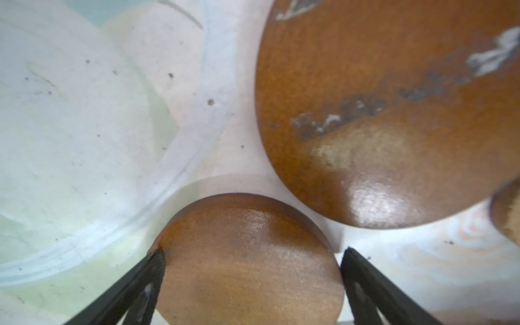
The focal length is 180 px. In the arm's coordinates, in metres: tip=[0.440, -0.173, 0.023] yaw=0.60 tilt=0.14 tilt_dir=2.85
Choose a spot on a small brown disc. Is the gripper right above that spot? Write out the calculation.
Small brown disc: at (250, 270)
Going straight down, the gripper lands at: (254, 260)
Offset right in the picture ≈ -0.002 m
Offset up in the picture ≈ -0.001 m
Picture right, in the arm's axes = (cos(yaw), sin(yaw)) = (cos(0.60), sin(0.60)) = (0.825, 0.565)
Picture up, in the arm's axes = (-sin(yaw), cos(yaw)) = (-0.565, 0.825)
Move = offset right × picture right + offset up × picture up = -0.002 × (0.825, 0.565) + (-0.001) × (-0.565, 0.825) = (-0.001, -0.002) m
Target = tip + move = (0.440, -0.173) + (-0.001, -0.002) = (0.439, -0.175) m
Length of the move = √((-0.001)² + (-0.002)²) = 0.002 m
Lined up (within 0.02 m)? 0.002 < 0.02, so yes
